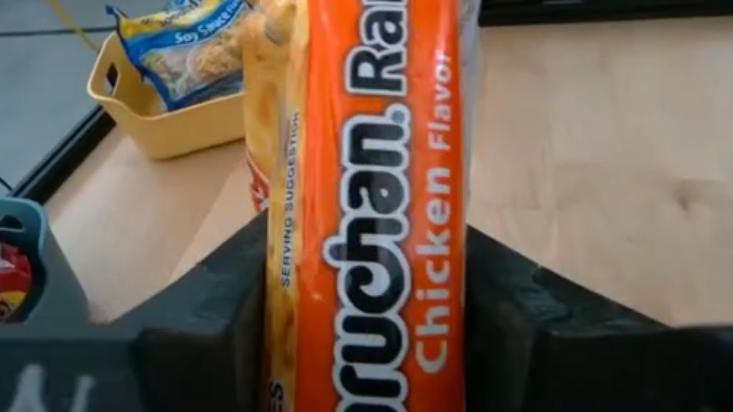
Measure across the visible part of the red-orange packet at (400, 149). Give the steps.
True span ≈ 3.0 cm
Opposite edges: (280, 145), (467, 152)
Apparent span = √((467 − 280)² + (152 − 145)²) = 187 px
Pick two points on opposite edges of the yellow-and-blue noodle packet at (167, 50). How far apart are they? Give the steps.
True span ≈ 8.7 cm
Opposite edges: (133, 64), (232, 25)
Apparent span = √((232 − 133)² + (64 − 25)²) = 106 px
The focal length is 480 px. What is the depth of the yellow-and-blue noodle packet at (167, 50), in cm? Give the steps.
Depth = focal length × true span / apparent span = 480 × 8.7 / 106 = 39.4 cm
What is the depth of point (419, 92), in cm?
7.2
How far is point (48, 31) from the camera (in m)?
3.197
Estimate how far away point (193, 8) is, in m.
0.410
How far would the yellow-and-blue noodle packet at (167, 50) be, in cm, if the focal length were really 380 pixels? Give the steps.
Depth = focal length × true span / apparent span = 380 × 8.7 / 106 = 31.2 cm
